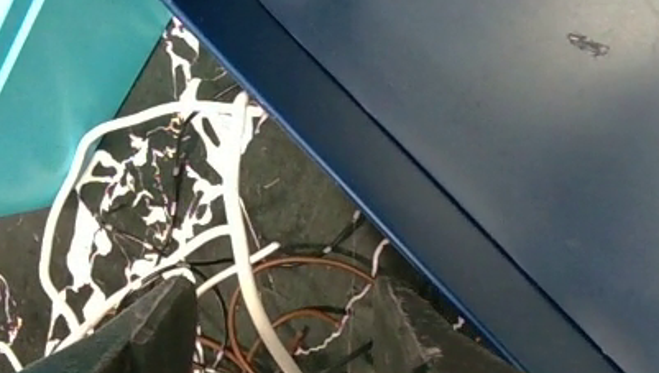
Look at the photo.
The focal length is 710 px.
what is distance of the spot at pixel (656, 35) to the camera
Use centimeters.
The depth is 16.4 centimeters.
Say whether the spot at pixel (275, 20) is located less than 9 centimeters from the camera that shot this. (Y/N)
N
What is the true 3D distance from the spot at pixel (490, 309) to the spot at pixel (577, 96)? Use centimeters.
They're about 6.2 centimeters apart.
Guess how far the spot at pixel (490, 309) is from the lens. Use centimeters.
About 14.1 centimeters from the camera.
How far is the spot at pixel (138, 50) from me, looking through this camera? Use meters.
Approximately 0.217 meters.
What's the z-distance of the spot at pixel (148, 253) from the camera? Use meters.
Depth: 0.233 meters.
